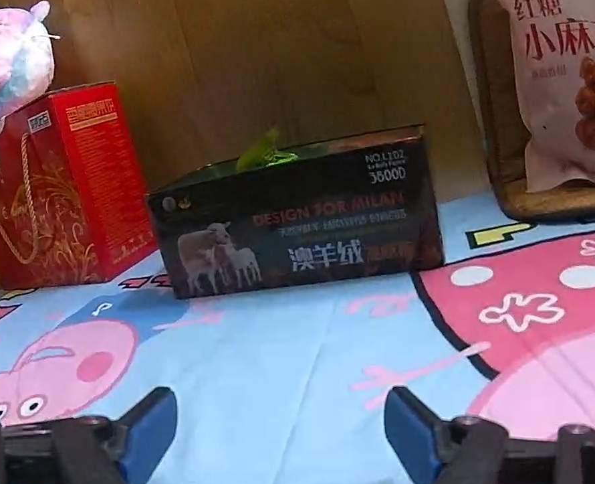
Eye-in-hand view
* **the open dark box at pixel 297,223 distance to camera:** 12.8 inches
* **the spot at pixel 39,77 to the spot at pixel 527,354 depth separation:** 11.1 inches
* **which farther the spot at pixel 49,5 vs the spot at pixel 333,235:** The spot at pixel 49,5
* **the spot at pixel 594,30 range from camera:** 13.0 inches
